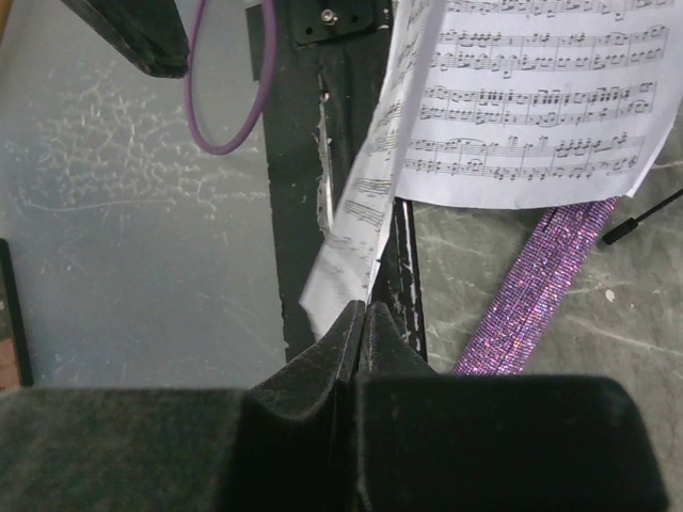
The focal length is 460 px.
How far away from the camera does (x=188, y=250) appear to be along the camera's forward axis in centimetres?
43.7

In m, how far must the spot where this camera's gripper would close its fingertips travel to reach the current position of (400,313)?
0.211

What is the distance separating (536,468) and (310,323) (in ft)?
1.191

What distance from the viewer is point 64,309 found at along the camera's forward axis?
0.498 metres

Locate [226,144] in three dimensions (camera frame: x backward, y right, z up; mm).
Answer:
(-421, -100, 99)

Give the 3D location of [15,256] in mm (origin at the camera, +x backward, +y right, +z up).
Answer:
(-526, -347, 0)

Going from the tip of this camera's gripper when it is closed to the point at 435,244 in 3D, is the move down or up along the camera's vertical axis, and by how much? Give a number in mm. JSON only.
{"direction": "up", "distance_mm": 27}

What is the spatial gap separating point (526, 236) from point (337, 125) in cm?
17.4

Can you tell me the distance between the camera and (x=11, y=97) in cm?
52.9

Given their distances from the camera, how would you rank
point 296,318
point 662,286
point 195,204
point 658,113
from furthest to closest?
point 195,204 > point 296,318 > point 662,286 > point 658,113

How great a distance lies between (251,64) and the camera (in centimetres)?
41.0

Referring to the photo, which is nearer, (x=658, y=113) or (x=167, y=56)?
(x=167, y=56)

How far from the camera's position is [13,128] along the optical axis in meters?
0.527

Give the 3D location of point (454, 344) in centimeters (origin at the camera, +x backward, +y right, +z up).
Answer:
(-34.6, 8.6, -6.7)

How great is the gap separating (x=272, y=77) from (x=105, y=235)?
0.755 feet

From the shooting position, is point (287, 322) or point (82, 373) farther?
point (82, 373)

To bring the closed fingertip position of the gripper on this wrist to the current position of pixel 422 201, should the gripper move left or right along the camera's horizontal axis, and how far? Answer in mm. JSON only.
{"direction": "right", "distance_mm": 53}

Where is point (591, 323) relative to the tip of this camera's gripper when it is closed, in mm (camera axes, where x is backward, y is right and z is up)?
(-159, 166, -30)

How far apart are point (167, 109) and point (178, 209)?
9.5cm

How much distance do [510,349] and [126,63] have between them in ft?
1.437

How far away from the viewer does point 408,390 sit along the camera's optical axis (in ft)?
0.109

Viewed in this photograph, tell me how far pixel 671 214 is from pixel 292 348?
0.986ft

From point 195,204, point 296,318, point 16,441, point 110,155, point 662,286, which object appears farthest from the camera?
point 110,155

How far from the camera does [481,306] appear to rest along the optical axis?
1.110 ft

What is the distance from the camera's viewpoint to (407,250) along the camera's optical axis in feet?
1.181

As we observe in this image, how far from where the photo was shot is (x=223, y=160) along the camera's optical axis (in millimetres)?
422

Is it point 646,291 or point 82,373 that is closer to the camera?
point 646,291
